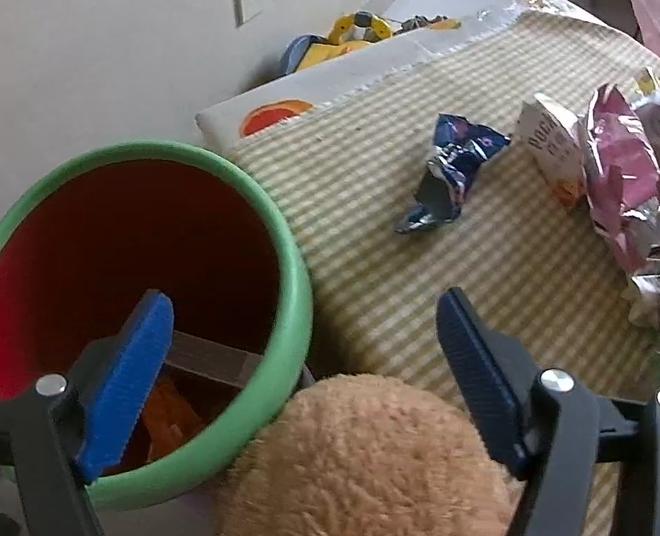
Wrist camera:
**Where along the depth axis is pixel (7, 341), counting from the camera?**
25.7 centimetres

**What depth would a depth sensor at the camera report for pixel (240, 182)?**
26.4 centimetres

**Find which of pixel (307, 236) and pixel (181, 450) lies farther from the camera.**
pixel (307, 236)

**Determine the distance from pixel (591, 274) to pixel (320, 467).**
22.5 centimetres

